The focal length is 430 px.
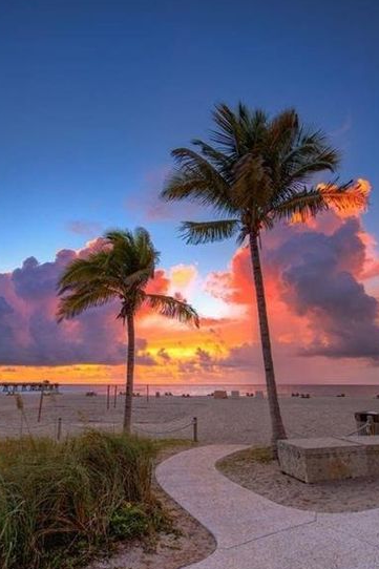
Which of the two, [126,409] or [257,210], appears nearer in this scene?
[257,210]

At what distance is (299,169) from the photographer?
11.7 metres

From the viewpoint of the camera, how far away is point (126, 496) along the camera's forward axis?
19.7ft

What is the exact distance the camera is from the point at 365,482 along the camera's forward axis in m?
7.72

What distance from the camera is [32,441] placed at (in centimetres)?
650

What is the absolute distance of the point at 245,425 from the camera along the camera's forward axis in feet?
77.3

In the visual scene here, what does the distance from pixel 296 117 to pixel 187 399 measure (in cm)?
5572

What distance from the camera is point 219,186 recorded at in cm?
1189

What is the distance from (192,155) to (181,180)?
28.5 inches

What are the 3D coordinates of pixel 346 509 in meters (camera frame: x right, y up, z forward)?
(2.31, -3.30, 6.22)

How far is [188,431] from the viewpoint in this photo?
21268mm

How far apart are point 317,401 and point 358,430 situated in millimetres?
45760

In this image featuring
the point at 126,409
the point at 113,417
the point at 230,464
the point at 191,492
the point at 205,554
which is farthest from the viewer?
the point at 113,417

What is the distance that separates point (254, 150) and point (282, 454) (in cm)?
754

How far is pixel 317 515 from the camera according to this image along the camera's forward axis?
5.91 metres

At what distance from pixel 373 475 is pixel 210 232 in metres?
7.52

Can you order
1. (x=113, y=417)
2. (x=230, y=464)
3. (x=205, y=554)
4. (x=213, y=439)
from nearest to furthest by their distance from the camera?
(x=205, y=554)
(x=230, y=464)
(x=213, y=439)
(x=113, y=417)

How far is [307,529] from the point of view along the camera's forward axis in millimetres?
5330

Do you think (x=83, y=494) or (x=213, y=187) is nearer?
(x=83, y=494)

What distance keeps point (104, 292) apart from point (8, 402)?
143 feet

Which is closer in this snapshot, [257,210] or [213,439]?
[257,210]

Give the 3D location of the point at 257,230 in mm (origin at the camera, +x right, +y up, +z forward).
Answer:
(1931, 1537, 12080)

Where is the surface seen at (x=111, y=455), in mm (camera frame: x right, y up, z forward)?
(-1132, -2483, 6201)
